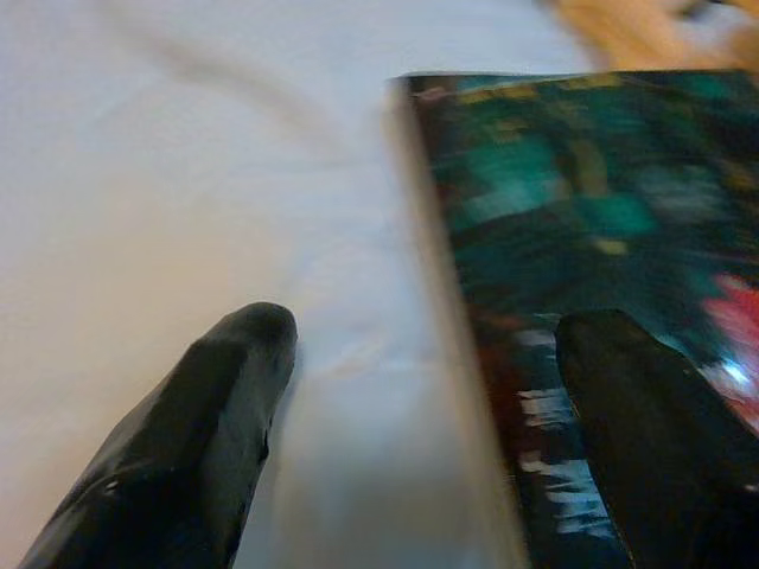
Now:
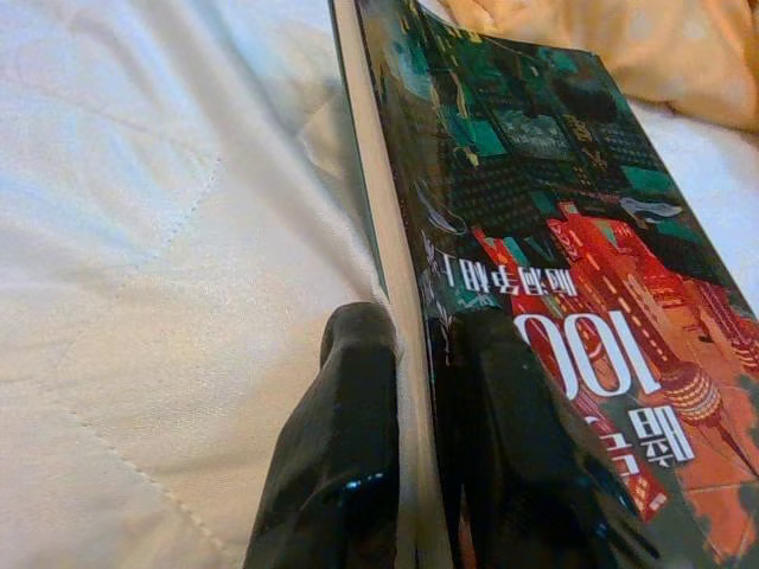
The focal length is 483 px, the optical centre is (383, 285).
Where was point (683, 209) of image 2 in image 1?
out of view
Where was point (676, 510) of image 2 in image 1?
out of view
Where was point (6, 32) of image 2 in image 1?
[173, 91]
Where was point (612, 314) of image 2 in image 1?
out of view
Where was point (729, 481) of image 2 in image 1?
out of view
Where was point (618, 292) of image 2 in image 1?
out of view
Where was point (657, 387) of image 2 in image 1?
out of view
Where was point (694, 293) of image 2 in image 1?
out of view
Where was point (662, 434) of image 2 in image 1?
out of view
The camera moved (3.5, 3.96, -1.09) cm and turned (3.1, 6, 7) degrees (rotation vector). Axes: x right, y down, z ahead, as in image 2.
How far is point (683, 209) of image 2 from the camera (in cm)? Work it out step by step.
Match in image 1: out of view, so can't triangulate
Depth ~ 16.1 cm
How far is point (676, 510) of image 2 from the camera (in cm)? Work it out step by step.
Match in image 1: out of view, so can't triangulate
Depth ~ 10.0 cm
